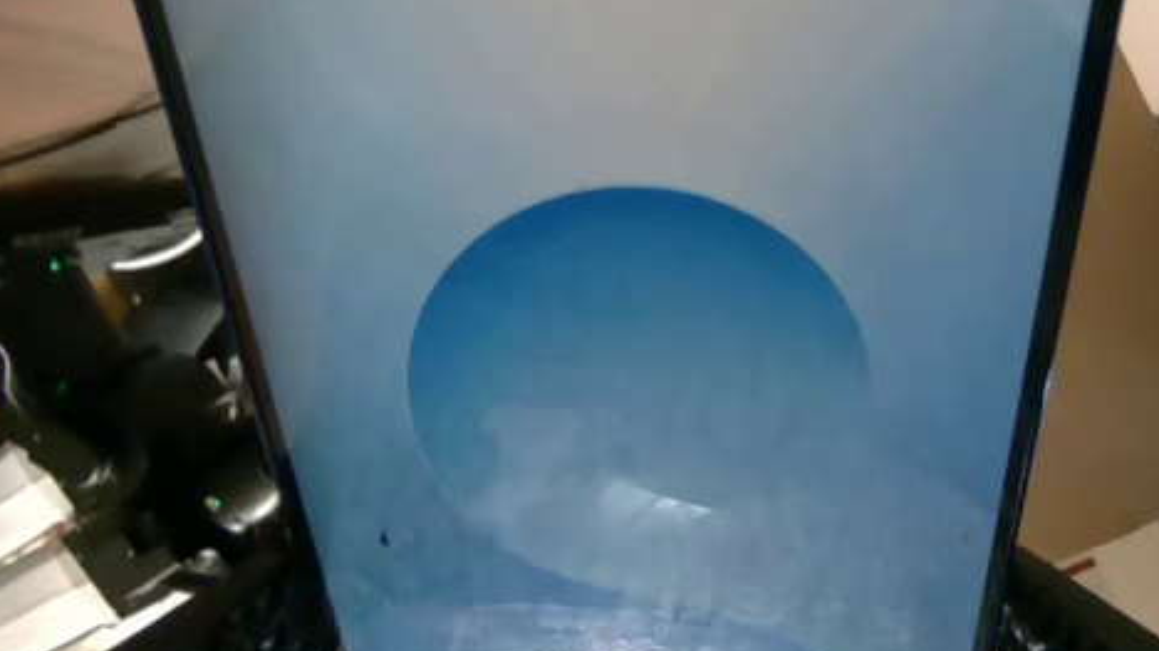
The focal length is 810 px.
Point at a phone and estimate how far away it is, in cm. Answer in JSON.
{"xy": [637, 112], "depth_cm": 6.7}
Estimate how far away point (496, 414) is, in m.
0.08
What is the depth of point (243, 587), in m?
0.08
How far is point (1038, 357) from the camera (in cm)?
7.4
